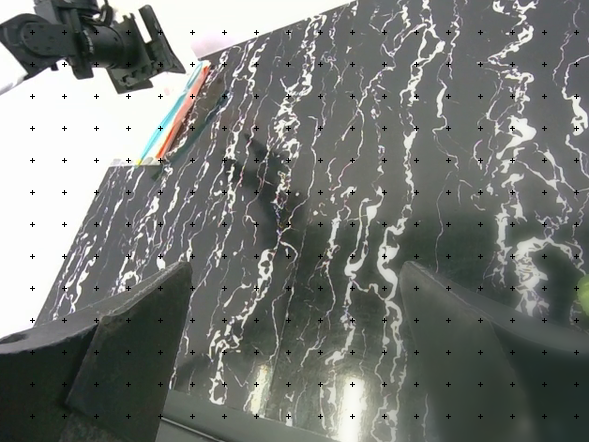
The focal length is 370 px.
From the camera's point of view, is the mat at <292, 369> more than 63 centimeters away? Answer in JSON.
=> {"estimate": false}
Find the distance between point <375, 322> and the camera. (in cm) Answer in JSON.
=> {"estimate_cm": 39.2}
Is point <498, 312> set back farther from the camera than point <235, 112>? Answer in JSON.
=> {"estimate": false}
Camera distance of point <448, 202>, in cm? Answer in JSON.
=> {"estimate_cm": 41.1}
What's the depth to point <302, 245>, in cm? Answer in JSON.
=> {"estimate_cm": 48.7}
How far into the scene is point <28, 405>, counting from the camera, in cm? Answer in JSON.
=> {"estimate_cm": 6.1}
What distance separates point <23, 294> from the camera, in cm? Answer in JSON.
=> {"estimate_cm": 76.5}
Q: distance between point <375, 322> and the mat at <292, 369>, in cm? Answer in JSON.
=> {"estimate_cm": 11.0}
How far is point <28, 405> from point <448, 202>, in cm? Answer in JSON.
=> {"estimate_cm": 41.6}
